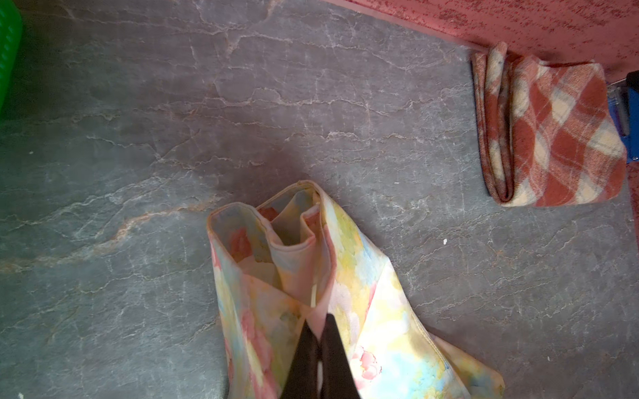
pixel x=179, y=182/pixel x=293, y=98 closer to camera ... pixel x=179, y=182
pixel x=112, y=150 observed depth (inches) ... 8
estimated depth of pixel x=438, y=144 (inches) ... 12
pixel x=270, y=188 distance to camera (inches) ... 10
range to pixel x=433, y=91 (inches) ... 13
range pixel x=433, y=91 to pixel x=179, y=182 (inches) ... 13
